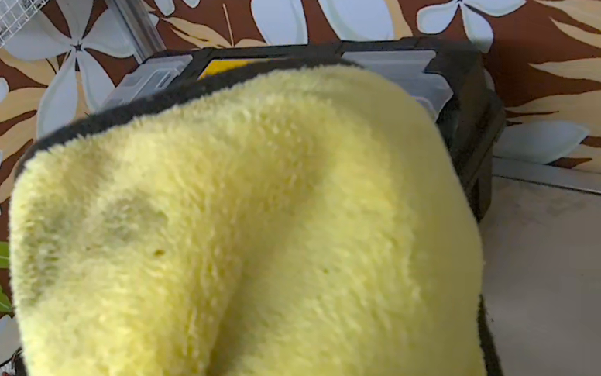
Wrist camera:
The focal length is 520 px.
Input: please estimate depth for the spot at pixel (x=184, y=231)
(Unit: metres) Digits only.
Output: 0.082
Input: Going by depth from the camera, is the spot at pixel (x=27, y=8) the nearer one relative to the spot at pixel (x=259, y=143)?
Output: No.
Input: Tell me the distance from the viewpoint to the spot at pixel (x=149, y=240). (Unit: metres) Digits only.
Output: 0.080
